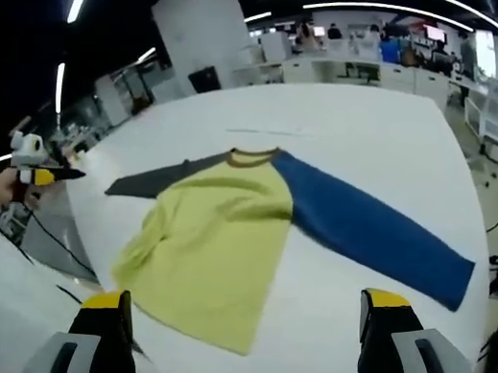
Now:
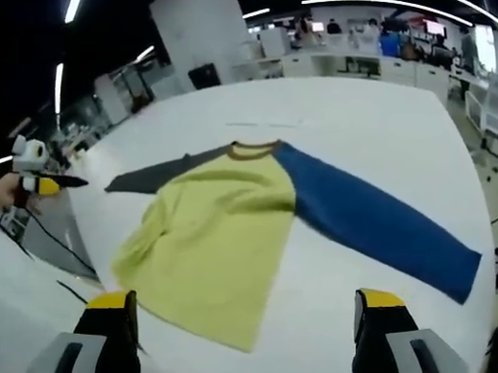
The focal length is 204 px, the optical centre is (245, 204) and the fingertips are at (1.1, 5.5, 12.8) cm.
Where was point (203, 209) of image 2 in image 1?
[203, 215]
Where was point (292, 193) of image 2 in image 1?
[289, 202]
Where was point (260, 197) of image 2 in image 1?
[259, 205]
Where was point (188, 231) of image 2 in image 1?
[188, 237]
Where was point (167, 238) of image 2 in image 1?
[166, 243]
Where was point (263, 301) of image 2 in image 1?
[259, 307]
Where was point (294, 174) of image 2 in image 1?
[292, 183]
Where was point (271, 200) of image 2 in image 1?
[269, 209]
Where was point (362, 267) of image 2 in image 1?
[356, 275]
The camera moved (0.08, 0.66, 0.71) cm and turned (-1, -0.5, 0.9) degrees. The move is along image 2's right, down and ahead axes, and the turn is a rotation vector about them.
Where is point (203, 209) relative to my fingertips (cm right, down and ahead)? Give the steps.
In image 1: (203, 215)
Lens distortion: small
Corrected for the turn = (203, 215) rotated by (1, 0.5, -0.9) degrees = (205, 212)
Disparity in y = 212 − 209 = 3 px, too small to triangulate
Estimated depth ≈ 35.3 cm
Right of the camera = (x − centre x) × depth / focal length = (203 − 245) × 35.3 / 204 = -7.3 cm
Down from the camera = (y − centre y) × depth / focal length = (209 − 204) × 35.3 / 204 = 0.9 cm
Offset = (right, down, depth) − fingertips = (-7.3, 0.9, 35.3) − (1.1, 5.5, 12.8) = (-8.4, -4.6, 22.5) cm
Would closing now pinch that exact spot? no
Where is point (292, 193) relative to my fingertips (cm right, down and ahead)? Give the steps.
In image 1: (289, 202)
Lens distortion: small
Corrected for the turn = (289, 202) rotated by (1, 0.5, -0.9) degrees = (291, 198)
Disparity in y = 198 − 193 = 5 px, too small to triangulate
Estimated depth ≈ 30.3 cm
Right of the camera = (x − centre x) × depth / focal length = (292 − 245) × 30.3 / 204 = 7.0 cm
Down from the camera = (y − centre y) × depth / focal length = (193 − 204) × 30.3 / 204 = -1.6 cm
Offset = (right, down, depth) − fingertips = (7.0, -1.6, 30.3) − (1.1, 5.5, 12.8) = (5.9, -7.1, 17.5) cm
Would closing now pinch that exact spot? no
